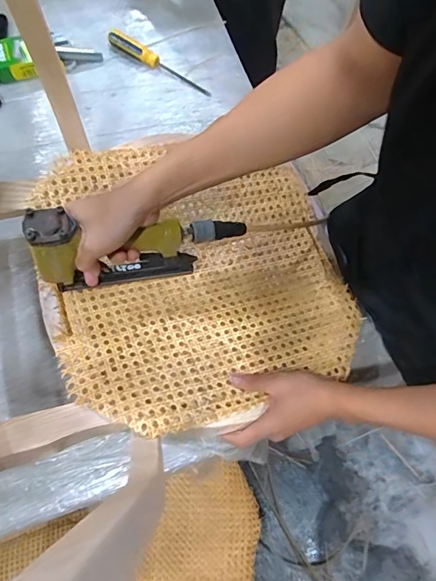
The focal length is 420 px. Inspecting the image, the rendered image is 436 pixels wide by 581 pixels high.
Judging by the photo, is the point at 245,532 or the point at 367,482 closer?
the point at 245,532

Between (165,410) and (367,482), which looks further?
(367,482)

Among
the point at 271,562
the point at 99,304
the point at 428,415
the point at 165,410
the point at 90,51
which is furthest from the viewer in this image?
the point at 271,562

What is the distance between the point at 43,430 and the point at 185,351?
191 mm

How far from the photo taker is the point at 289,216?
68.5cm

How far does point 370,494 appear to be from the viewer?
126.4 cm

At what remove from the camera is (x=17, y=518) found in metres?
0.54

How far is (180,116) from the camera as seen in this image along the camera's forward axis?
0.80m

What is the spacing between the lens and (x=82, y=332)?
0.55 m

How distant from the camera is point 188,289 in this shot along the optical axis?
60.7cm

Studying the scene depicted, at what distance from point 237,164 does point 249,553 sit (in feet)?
2.68

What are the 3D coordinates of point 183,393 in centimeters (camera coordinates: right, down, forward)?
(-4.2, 12.6, 51.2)

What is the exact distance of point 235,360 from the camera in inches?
21.87

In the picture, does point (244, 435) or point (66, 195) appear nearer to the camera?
point (244, 435)

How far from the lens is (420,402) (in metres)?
0.44

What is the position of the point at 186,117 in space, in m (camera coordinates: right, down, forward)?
(-0.060, -0.335, 0.803)

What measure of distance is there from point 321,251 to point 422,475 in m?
0.99

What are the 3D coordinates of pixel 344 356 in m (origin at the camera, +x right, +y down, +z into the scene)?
(0.175, 0.091, 0.578)

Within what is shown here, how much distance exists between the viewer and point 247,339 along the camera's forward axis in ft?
1.89

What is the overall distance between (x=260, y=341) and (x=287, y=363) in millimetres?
48

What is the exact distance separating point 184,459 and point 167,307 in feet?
0.69

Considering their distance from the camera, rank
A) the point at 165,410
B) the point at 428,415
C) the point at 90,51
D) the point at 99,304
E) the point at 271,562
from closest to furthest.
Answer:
the point at 428,415
the point at 165,410
the point at 99,304
the point at 90,51
the point at 271,562

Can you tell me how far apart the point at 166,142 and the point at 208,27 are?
1.399 ft
